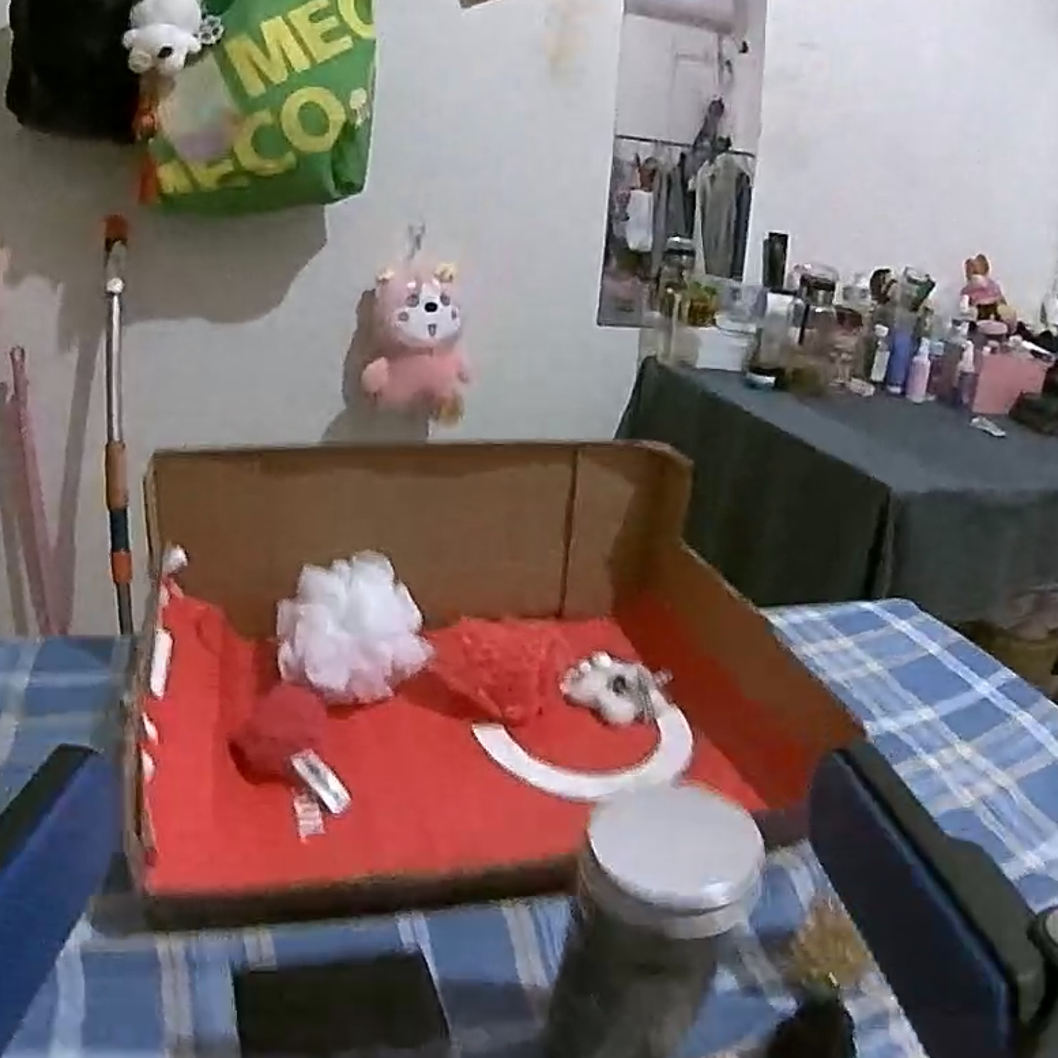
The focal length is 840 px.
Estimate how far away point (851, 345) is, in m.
1.326
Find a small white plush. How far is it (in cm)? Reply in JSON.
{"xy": [612, 688], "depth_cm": 52.3}
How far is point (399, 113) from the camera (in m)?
1.219
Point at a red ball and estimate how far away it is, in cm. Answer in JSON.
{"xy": [281, 733], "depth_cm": 42.5}
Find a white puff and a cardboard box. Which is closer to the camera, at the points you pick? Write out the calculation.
White puff: at (353, 627), depth: about 48.1 cm
Cardboard box: at (632, 522), depth: about 59.5 cm
Depths: 48.1 < 59.5
Closer to the camera: white puff
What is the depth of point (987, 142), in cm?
148.5
